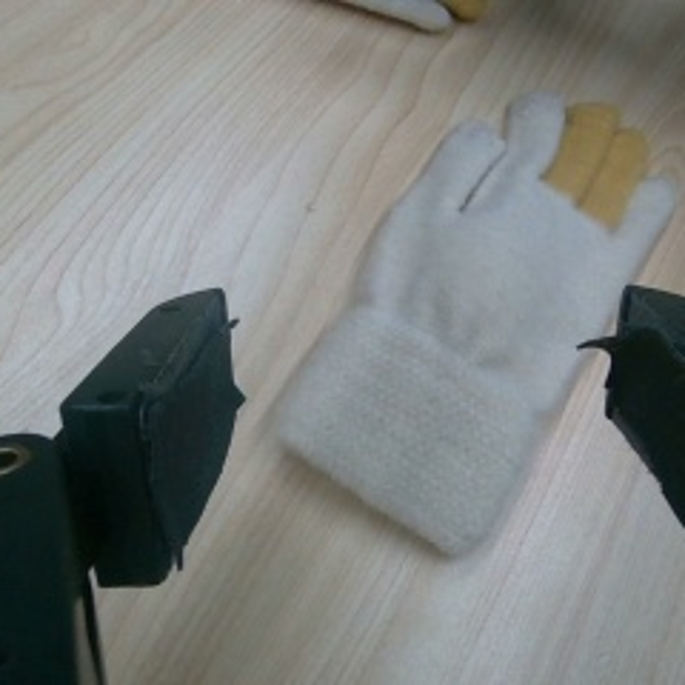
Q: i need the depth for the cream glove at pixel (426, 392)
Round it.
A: The camera's distance to the cream glove at pixel (426, 392) comes out to 20 cm.
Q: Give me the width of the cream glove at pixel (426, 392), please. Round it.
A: The cream glove at pixel (426, 392) is approximately 9 cm in width.
